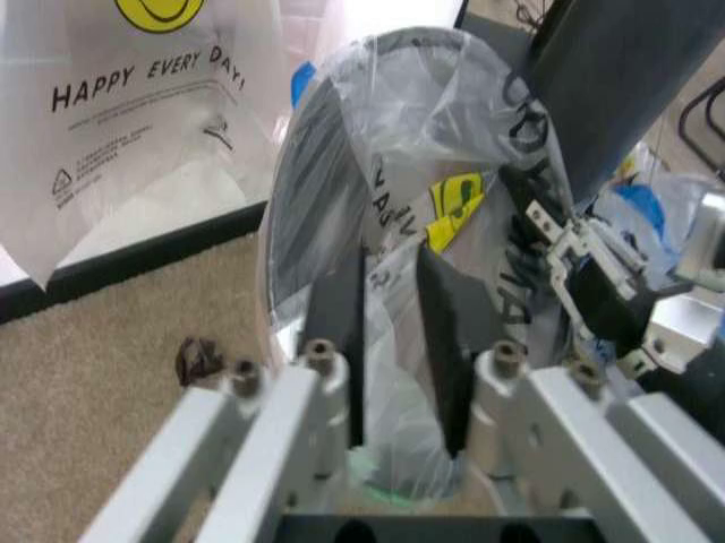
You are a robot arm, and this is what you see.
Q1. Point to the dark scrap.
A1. (201, 360)

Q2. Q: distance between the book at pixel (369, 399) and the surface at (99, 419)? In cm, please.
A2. No book in view, so I can't say.

